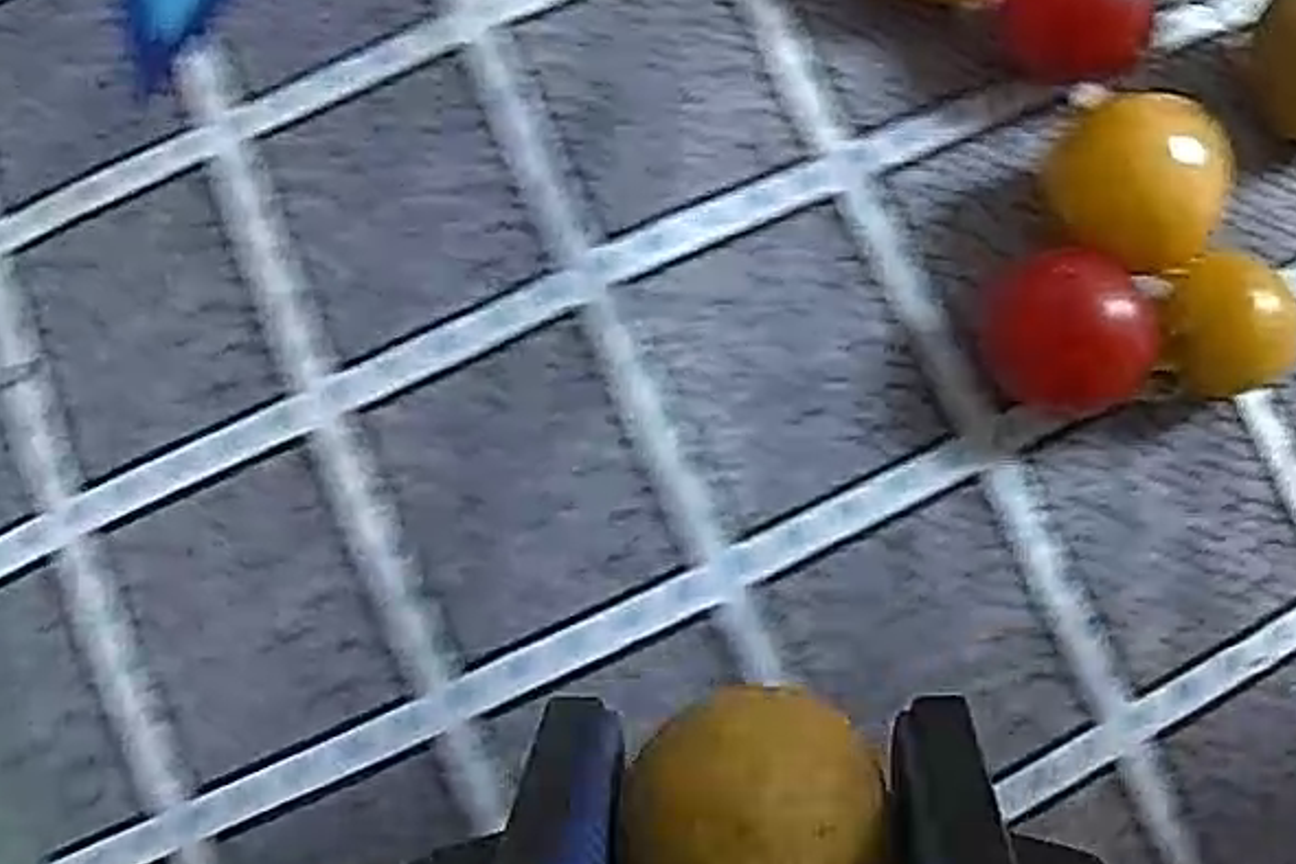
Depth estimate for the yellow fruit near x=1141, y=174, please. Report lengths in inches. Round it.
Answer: ~7 inches
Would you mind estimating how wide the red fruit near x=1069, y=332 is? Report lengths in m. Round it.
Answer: ~0.02 meters
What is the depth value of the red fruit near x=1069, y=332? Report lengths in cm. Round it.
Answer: ~17 centimeters
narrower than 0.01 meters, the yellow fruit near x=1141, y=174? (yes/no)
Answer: no
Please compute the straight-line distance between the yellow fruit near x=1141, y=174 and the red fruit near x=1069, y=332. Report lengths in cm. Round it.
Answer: ~2 centimeters
